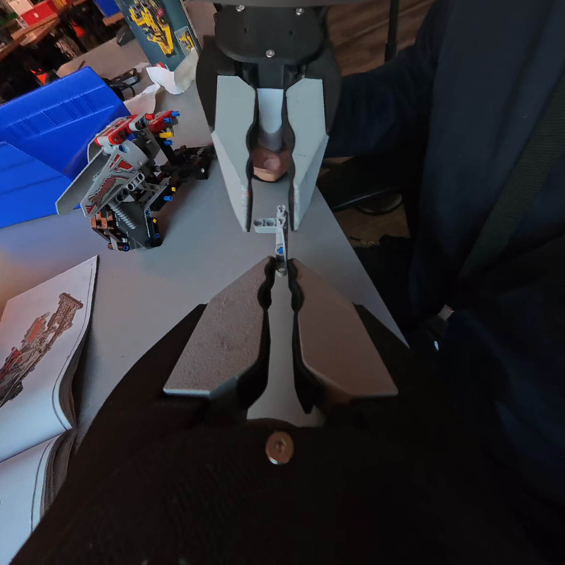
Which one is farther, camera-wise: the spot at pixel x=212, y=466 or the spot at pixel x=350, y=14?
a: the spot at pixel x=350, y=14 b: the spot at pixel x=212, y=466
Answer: a
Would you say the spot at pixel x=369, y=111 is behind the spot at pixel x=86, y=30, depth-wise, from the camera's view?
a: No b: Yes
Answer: a
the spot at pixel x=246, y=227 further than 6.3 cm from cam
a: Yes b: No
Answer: a
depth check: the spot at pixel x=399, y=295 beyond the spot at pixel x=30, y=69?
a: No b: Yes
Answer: a
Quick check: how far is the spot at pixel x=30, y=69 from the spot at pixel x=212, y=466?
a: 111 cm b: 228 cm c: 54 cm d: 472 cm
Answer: d
